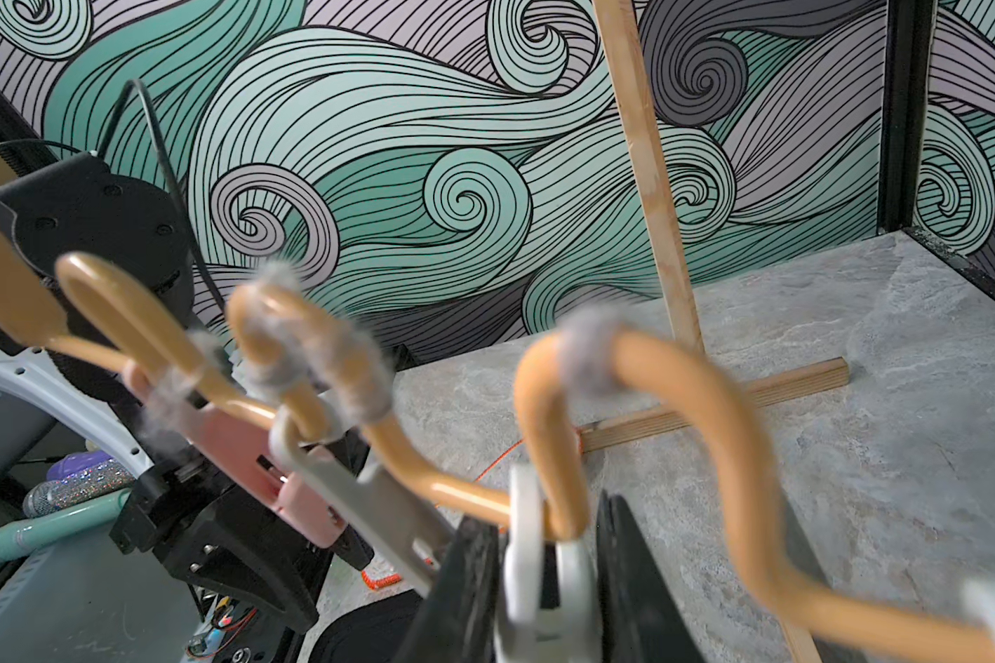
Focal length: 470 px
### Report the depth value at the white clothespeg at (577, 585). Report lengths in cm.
7.5 cm from the camera.

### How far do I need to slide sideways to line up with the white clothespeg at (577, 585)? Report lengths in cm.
For the white clothespeg at (577, 585): 0.6 cm right.

